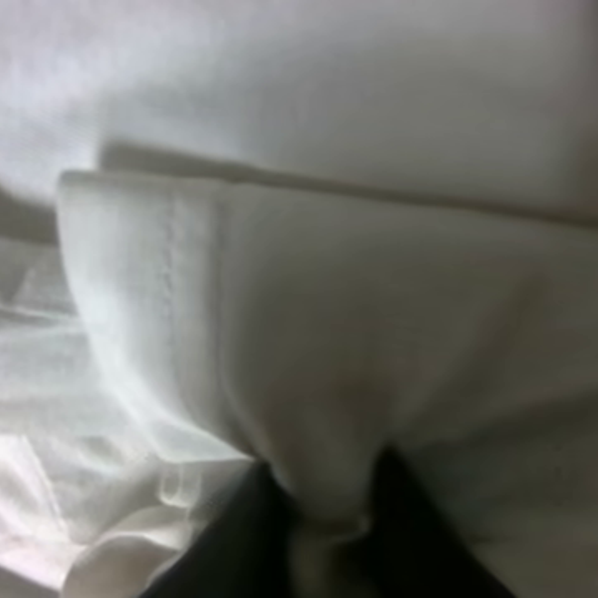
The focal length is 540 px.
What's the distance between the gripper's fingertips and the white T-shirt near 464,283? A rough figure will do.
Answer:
45 millimeters
